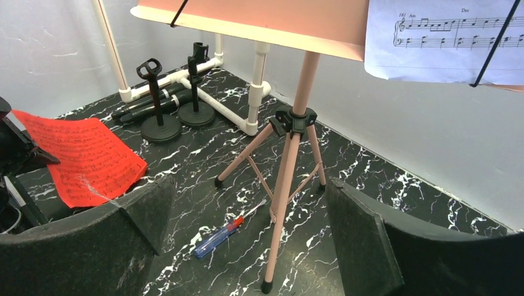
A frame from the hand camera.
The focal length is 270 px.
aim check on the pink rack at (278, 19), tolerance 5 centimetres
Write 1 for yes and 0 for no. 1
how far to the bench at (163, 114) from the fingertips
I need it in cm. I don't see the bench anywhere in the frame.
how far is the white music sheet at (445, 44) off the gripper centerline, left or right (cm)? Right 16 centimetres
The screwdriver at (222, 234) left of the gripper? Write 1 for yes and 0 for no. 1
